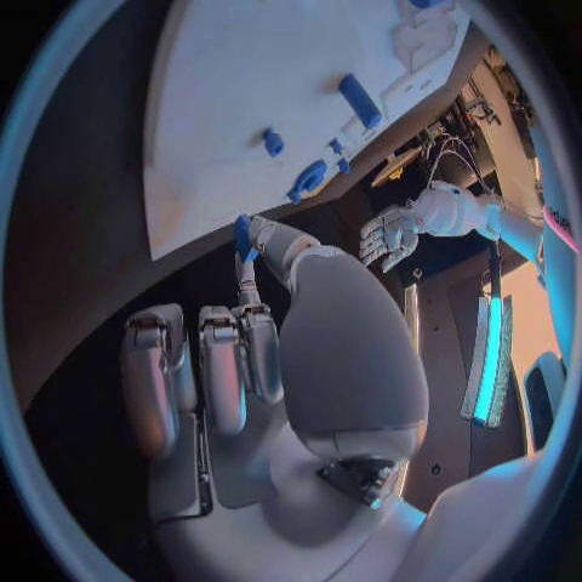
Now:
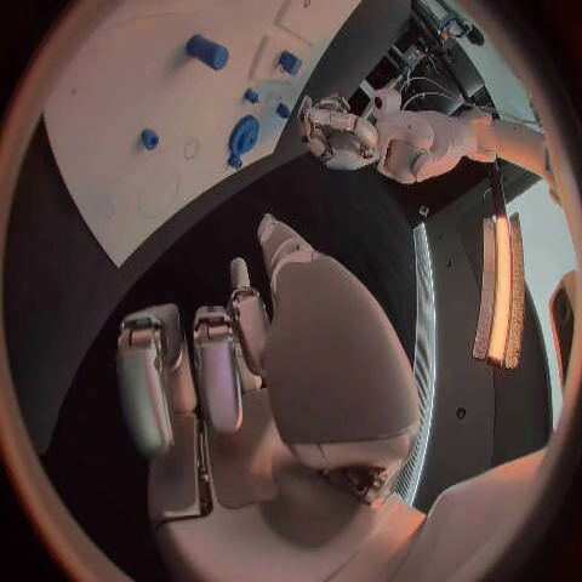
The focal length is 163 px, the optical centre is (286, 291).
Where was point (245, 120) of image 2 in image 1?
[319, 163]
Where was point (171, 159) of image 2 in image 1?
[258, 170]
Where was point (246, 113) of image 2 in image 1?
[322, 157]
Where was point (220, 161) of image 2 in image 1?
[283, 190]
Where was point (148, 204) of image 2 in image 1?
[216, 205]
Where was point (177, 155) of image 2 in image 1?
[264, 170]
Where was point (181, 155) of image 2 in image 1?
[265, 171]
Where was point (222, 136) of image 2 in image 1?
[298, 169]
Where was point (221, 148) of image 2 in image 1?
[291, 179]
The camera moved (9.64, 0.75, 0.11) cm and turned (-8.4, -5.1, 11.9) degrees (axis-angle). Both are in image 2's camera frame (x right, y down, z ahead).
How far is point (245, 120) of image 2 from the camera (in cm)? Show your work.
Same point in image 1: (319, 163)
Lens distortion: too large to triangulate
Depth ≈ 19.3 cm
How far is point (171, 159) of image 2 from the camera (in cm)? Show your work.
Same point in image 1: (258, 170)
Lens distortion: too large to triangulate
Depth ≈ 14.2 cm
